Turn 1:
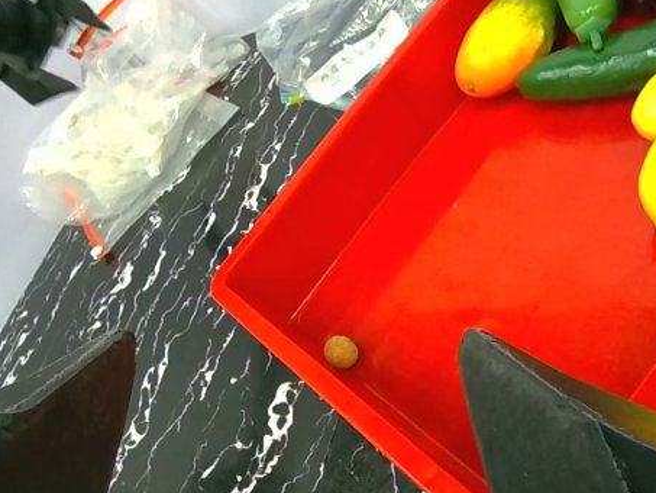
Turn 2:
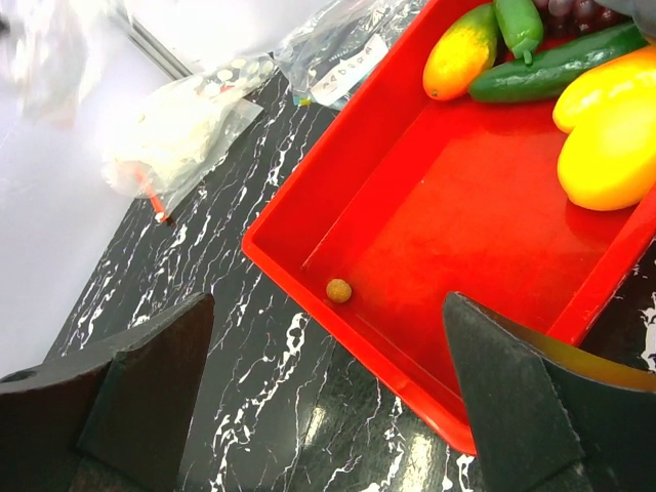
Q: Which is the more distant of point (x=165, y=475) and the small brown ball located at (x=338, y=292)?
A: The small brown ball located at (x=338, y=292)
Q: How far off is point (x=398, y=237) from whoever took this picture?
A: 389mm
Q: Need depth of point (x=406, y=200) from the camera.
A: 406mm
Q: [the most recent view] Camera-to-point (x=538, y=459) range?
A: 82mm
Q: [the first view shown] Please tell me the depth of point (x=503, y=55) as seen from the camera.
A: 427mm
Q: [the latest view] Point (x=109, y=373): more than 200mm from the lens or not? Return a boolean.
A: False
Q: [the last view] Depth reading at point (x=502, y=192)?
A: 350mm
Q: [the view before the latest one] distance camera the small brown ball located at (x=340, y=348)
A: 389mm
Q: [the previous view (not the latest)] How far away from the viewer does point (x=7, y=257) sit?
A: 801mm
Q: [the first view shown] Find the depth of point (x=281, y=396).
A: 425mm
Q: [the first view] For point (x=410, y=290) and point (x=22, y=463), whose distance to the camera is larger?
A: Point (x=410, y=290)
